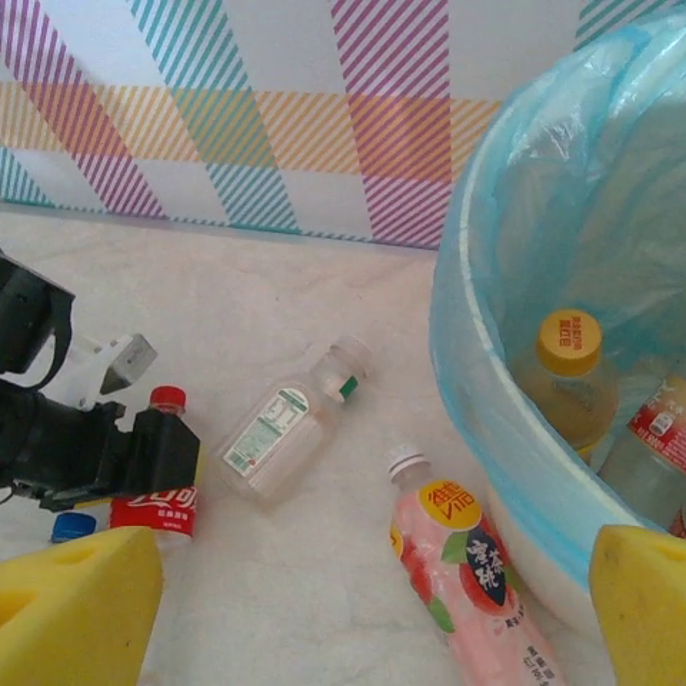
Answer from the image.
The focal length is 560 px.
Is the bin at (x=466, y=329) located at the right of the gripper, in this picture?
yes
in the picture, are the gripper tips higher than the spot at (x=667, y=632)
yes
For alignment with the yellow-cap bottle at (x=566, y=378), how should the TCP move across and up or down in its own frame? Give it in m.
right 0.097 m, then down 0.065 m
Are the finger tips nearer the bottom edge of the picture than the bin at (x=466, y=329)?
yes
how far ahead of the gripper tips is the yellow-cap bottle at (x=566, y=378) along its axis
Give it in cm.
17.5 cm
